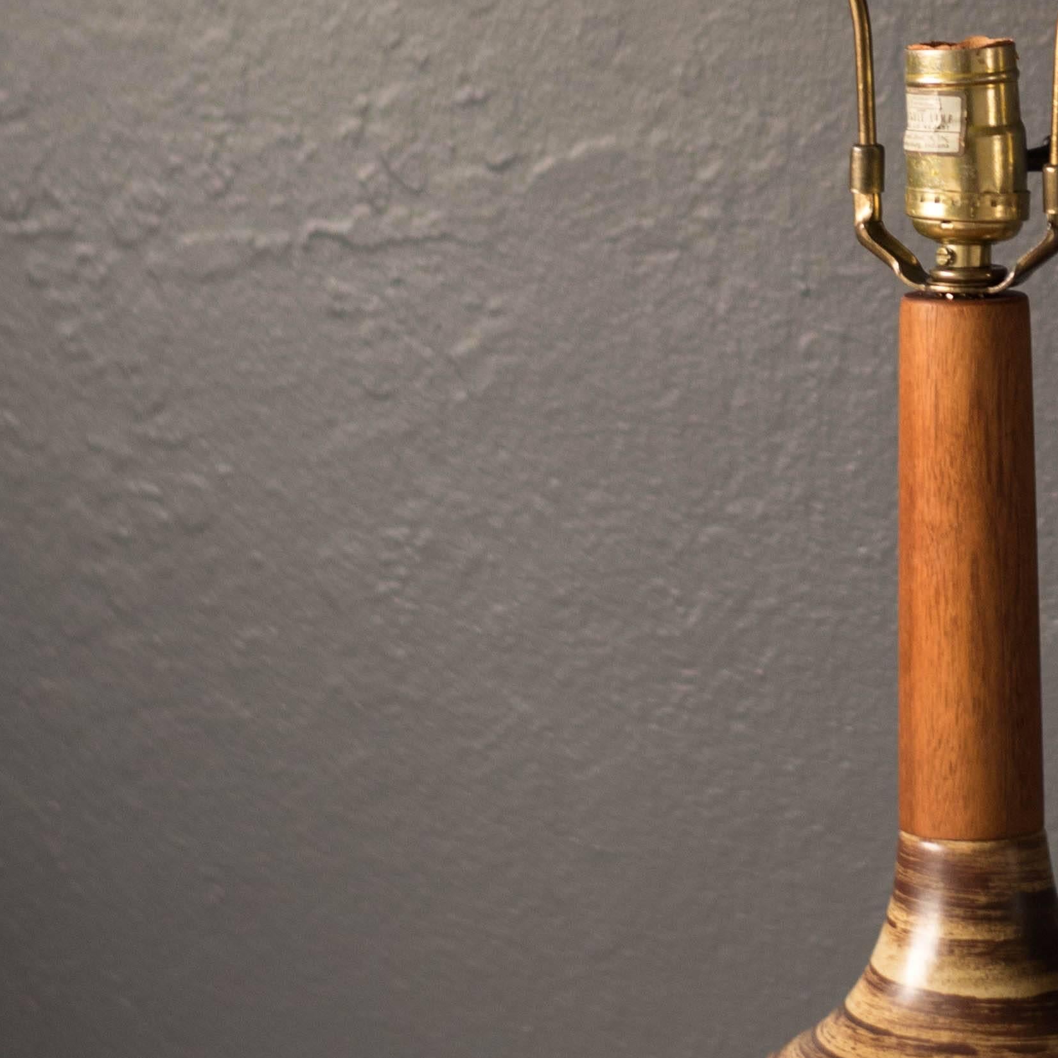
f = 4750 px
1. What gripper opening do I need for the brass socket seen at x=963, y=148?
Around 0.1 ft across.
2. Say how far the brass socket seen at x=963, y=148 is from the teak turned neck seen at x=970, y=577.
I get 0.4 ft.
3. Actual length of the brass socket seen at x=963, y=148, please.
Estimated 0.2 ft.
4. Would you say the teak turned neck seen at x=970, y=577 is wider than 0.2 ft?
no
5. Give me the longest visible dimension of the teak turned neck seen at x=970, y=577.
Approximately 0.5 ft.
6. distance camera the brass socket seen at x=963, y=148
Close to 4.5 ft.
